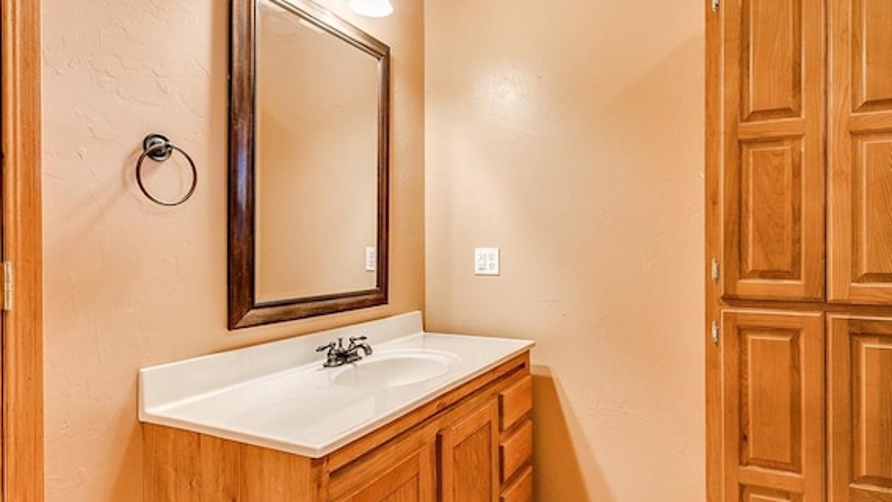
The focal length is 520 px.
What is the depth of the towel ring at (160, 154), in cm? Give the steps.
Edges: (163, 134), (163, 206)
True size ≈ 17.9 cm
Size in the image = 206 - 134 = 72 px
Depth = focal length × true size / size in the image = 520 × 17.9 / 72 = 129.3 cm
